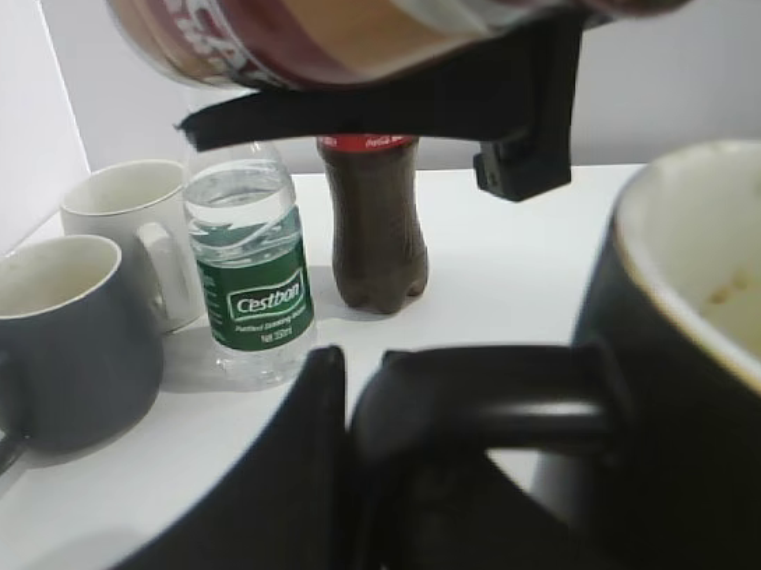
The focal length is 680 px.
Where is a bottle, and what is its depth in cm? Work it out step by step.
Position in the image: (243, 222)
Opposite edges: (200, 274), (303, 257)
Span in the image = sqrt((303 - 200)^2 + (274 - 257)^2) = 104 px
Actual span ≈ 5.5 cm
Depth = focal length * actual span / span in the image = 680 * 5.5 / 104 = 36.0 cm
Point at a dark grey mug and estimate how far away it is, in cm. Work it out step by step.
Position in the image: (63, 366)
Opposite edges: (5, 257), (73, 450)
Span in the image = sqrt((73 - 5)^2 + (450 - 257)^2) = 205 px
Actual span ≈ 11.0 cm
Depth = focal length * actual span / span in the image = 680 * 11.0 / 205 = 36.5 cm
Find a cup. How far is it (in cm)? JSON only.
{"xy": [111, 196], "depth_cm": 46.0}
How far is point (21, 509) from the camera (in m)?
0.326
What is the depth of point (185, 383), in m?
0.396
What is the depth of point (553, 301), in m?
0.428
